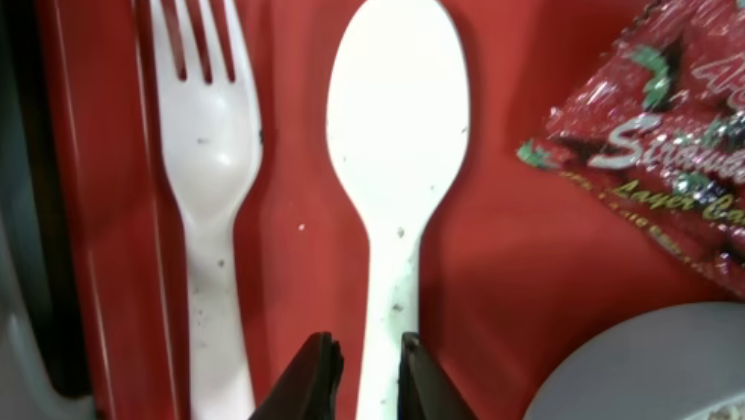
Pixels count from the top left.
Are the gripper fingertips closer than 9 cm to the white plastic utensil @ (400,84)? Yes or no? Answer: yes
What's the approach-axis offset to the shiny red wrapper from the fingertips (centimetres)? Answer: Approx. 3.3 cm.
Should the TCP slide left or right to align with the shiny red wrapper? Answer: I'd say right.
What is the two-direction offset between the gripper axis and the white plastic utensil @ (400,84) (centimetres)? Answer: Go 0.8 cm to the right and 4.3 cm up.
